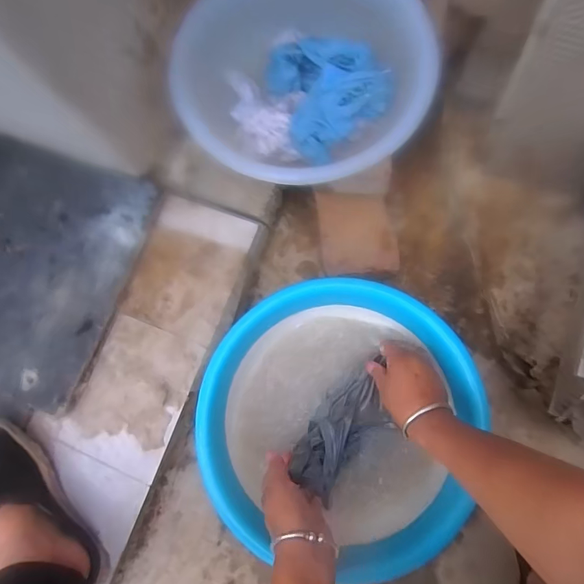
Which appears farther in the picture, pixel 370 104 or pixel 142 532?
pixel 142 532

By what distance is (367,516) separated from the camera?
0.524m

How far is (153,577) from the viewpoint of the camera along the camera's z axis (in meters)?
0.594

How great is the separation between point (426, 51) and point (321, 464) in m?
0.529

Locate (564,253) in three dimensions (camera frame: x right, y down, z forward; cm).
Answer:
(39.2, -5.5, 60.3)

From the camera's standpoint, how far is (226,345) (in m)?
0.528

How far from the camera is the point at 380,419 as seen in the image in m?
0.570

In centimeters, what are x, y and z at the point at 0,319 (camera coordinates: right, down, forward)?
(-41.2, 3.9, 59.4)

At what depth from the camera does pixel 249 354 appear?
60.4cm

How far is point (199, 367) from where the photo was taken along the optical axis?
558mm

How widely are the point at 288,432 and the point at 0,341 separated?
1.388ft

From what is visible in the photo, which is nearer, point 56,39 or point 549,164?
point 56,39

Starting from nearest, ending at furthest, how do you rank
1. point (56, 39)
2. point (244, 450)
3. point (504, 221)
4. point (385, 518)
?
point (56, 39) → point (385, 518) → point (244, 450) → point (504, 221)

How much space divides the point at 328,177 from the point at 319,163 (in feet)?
0.094

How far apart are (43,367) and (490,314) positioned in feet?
2.127

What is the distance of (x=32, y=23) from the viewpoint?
13.85 inches

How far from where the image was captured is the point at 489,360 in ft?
2.021

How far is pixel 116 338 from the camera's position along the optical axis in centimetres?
57.8

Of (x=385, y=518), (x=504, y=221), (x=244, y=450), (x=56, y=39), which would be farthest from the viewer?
(x=504, y=221)

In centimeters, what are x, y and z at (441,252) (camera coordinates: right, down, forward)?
(23.7, -6.2, 66.5)

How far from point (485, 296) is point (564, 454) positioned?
240mm

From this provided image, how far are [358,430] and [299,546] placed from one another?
20.8 cm
